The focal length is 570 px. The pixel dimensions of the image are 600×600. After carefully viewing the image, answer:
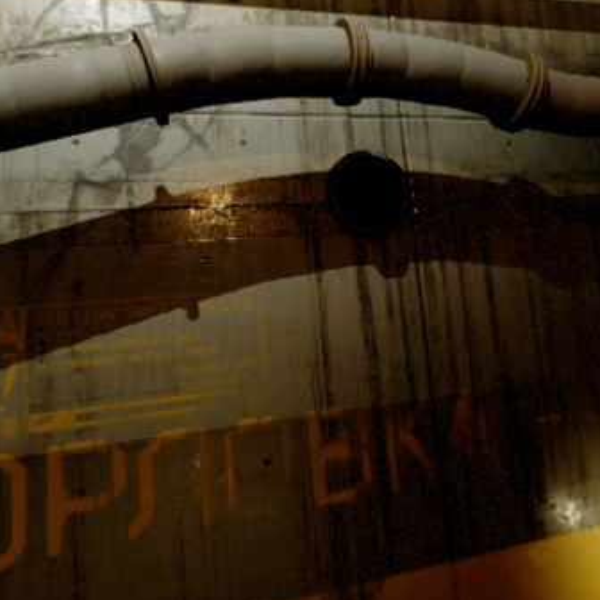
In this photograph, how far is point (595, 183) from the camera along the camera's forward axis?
5843 millimetres

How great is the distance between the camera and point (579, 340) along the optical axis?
5.67 m

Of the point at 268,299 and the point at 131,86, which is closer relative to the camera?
the point at 131,86

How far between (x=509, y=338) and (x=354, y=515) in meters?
2.17

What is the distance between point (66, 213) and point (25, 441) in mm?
1740

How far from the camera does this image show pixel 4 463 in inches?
174

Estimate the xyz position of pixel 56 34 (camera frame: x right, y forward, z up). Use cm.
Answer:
(-202, 464, 221)

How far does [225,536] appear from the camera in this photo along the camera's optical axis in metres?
4.77

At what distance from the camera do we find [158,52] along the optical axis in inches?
143

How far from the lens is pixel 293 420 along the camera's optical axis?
4.94 m

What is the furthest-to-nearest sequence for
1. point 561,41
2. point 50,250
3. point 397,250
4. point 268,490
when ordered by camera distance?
point 561,41 → point 397,250 → point 268,490 → point 50,250

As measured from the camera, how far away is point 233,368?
191 inches

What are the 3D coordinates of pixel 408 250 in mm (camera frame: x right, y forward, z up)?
(1019, 5282, 478)

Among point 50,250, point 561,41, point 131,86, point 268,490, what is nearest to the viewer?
point 131,86

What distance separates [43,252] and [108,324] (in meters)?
0.74

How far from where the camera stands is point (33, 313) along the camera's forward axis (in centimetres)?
451

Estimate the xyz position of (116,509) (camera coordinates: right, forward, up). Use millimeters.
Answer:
(-1366, 4588, -1550)

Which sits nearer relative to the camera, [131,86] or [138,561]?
[131,86]

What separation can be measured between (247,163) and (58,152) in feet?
5.00

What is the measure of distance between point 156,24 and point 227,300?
2498 mm

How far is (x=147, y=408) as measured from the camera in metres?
4.67

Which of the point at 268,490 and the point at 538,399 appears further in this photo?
the point at 538,399

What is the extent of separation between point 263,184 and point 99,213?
138 cm
